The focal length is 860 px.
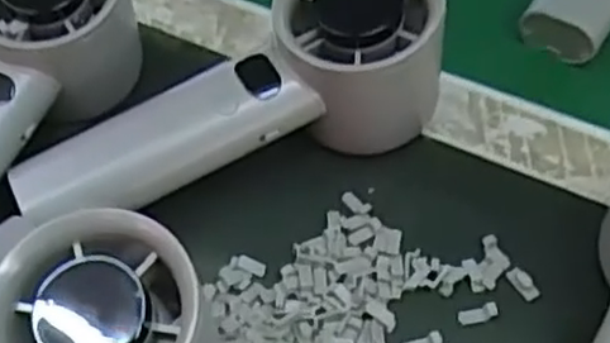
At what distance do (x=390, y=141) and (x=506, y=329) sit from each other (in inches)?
3.17

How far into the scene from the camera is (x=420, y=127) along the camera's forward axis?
1.064 ft

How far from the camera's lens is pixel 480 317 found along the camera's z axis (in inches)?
11.27

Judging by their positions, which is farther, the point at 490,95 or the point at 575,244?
the point at 490,95

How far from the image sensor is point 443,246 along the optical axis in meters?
0.302

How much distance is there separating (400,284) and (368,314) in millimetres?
16

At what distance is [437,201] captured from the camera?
1.037 ft

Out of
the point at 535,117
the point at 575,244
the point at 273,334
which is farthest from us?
the point at 535,117

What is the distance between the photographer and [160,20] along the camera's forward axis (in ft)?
1.212

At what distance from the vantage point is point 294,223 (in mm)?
304

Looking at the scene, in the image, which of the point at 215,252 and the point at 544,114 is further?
the point at 544,114

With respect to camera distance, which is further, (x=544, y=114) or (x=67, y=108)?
(x=544, y=114)

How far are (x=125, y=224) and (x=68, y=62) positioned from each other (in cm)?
9.4

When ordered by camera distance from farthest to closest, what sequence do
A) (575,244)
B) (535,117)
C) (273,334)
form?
(535,117)
(575,244)
(273,334)

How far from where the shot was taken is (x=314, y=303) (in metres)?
0.285

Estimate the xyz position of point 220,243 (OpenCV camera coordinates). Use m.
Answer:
(-0.029, 0.025, 0.297)

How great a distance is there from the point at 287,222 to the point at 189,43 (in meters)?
0.099

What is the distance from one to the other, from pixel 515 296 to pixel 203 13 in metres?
0.179

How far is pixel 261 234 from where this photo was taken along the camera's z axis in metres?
0.300

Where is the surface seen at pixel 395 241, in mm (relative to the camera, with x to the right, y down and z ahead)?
(31, 24, 302)

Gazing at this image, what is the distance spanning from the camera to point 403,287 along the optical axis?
0.953 feet

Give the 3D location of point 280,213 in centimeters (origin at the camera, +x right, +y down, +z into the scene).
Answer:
(-0.9, 1.5, 30.6)
